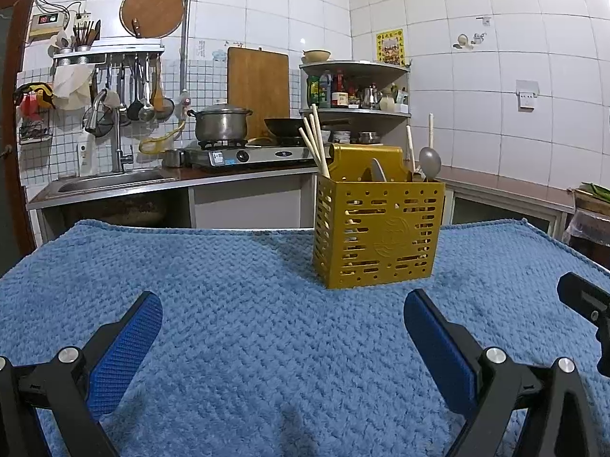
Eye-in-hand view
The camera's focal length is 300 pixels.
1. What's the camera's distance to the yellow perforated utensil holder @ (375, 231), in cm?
32.5 centimeters
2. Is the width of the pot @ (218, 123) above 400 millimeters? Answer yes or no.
no
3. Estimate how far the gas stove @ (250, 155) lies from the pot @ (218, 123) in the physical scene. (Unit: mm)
213 millimeters
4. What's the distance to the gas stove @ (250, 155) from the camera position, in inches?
48.3 inches
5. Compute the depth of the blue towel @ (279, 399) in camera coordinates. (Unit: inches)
7.3 inches
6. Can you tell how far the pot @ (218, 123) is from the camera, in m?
1.242 meters
